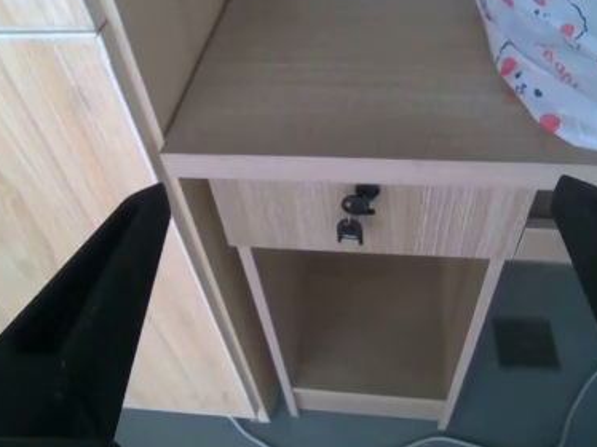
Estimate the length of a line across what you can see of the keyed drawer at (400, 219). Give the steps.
True size ≈ 28.8 cm
Endpoints: (221, 215), (524, 223)
Size in the image = √((524 − 221)² + (223 − 215)²) = 303 px
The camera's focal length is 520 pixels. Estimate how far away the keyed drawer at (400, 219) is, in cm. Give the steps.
Depth = focal length × true size ÷ size in the image = 520 × 28.8 ÷ 303 = 49.4 cm
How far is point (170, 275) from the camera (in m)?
0.589
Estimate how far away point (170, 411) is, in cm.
94.5
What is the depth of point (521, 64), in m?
0.440
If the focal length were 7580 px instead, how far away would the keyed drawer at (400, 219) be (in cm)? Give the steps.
Depth = focal length × true size ÷ size in the image = 7580 × 28.8 ÷ 303 = 720.5 cm
